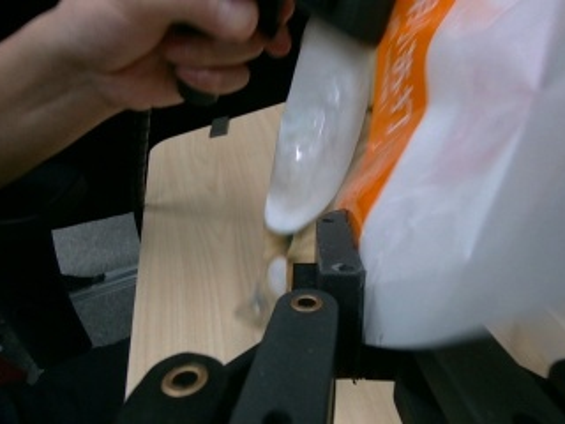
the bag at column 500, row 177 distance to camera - 5.6 cm
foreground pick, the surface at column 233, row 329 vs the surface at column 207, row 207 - The surface at column 233, row 329
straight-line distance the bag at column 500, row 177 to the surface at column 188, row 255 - 27.1 cm
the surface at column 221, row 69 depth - 22.2 cm
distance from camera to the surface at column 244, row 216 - 32.3 cm
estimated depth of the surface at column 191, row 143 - 44.9 cm
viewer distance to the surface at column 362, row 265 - 7.9 cm
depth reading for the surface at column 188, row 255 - 30.3 cm
